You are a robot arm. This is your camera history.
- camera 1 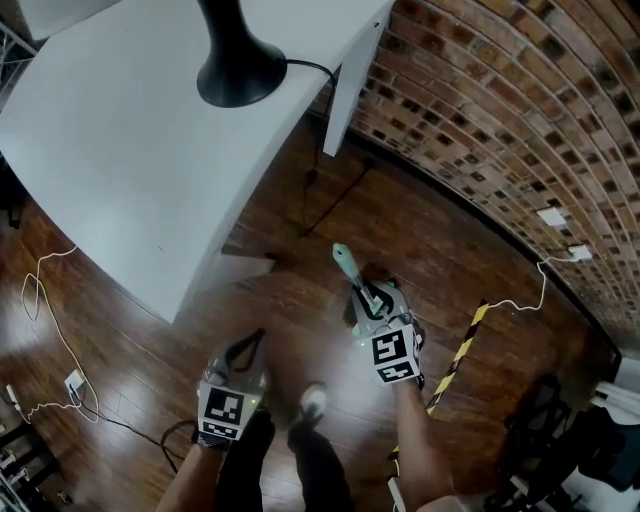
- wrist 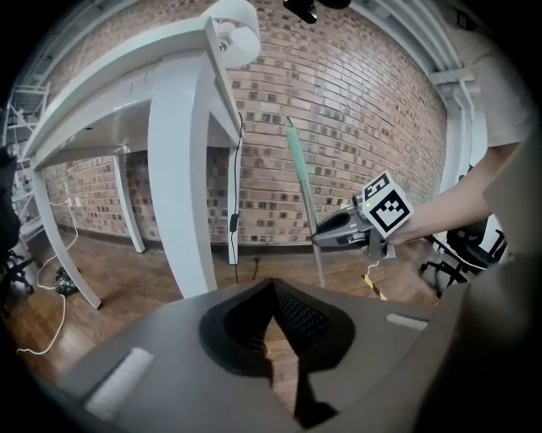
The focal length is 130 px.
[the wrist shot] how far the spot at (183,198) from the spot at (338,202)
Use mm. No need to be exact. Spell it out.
Nine hundred thirty millimetres
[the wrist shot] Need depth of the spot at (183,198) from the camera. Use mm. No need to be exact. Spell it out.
One hundred fifteen millimetres
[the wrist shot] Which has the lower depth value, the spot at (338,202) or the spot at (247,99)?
The spot at (247,99)
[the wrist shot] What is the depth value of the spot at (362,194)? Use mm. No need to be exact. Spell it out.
Two hundred three millimetres
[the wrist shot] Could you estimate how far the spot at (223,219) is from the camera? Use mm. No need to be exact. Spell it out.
Seven hundred fifty-nine millimetres
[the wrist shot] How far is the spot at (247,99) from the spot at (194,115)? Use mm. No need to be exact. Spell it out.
Six hundred seventy-two millimetres
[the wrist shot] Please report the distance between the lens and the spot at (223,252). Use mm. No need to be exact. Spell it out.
Eight hundred thirty-nine millimetres
